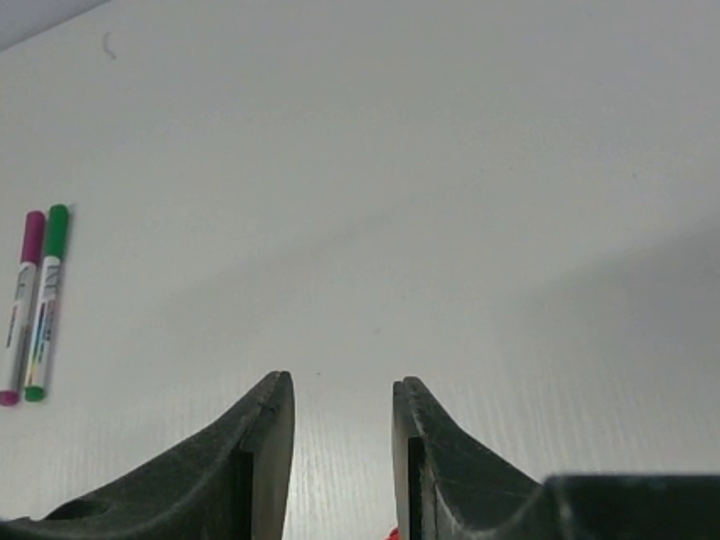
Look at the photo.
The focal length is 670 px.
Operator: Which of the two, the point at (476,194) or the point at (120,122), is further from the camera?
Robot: the point at (120,122)
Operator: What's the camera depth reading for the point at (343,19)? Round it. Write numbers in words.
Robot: forty-five centimetres
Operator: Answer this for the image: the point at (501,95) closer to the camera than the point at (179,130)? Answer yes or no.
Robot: yes
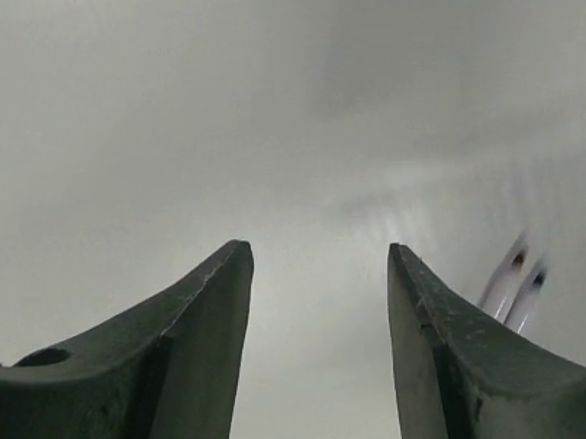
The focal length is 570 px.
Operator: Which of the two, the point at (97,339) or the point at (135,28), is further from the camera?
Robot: the point at (135,28)
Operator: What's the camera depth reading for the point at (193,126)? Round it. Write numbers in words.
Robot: nineteen centimetres
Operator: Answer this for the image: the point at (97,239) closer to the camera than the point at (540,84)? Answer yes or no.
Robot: no
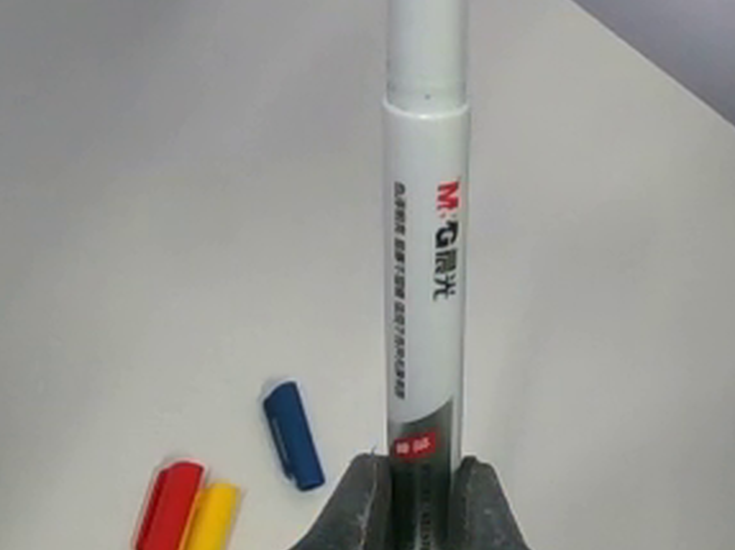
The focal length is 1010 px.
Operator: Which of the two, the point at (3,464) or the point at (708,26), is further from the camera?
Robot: the point at (708,26)
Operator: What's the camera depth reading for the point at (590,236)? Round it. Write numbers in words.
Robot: fifty-one centimetres
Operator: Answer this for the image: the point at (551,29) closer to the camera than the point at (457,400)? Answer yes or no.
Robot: no
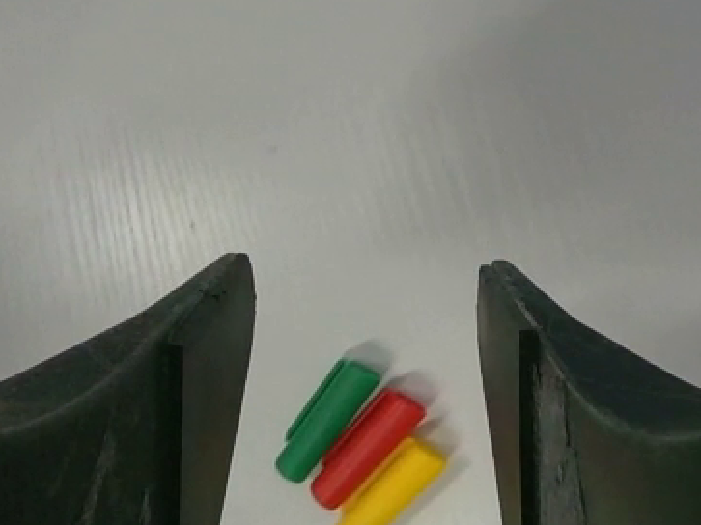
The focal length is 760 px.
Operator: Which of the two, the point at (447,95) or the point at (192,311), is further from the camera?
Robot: the point at (447,95)
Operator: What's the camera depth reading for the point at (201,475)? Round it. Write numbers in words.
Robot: twelve centimetres
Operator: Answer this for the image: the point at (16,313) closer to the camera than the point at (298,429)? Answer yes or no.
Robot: no
